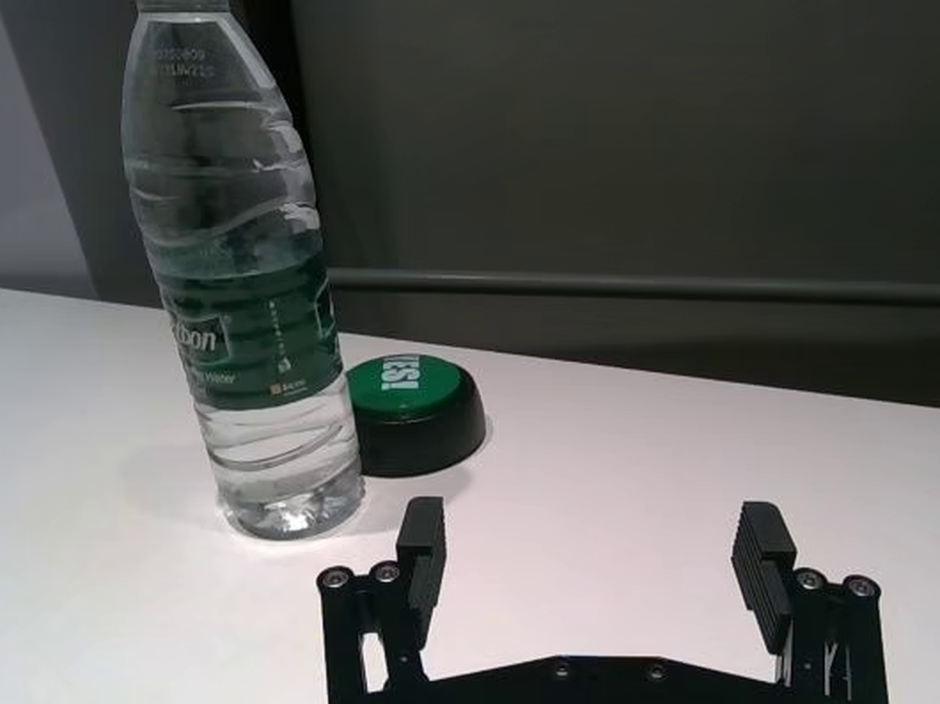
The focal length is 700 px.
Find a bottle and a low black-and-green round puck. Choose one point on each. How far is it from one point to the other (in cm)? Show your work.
Bottle: at (215, 164), depth ~ 23.0 cm
Low black-and-green round puck: at (417, 403), depth ~ 34.6 cm
Difference across the image ~ 8.8 cm
Depth difference = 34.6 - 23.0 = 11.6 cm
Total distance = sqrt(difference across the image**2 + depth difference**2) = sqrt(8.8**2 + 11.6**2) = 14.6 cm
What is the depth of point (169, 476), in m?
0.353
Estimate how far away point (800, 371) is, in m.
0.931
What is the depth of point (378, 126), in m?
0.846
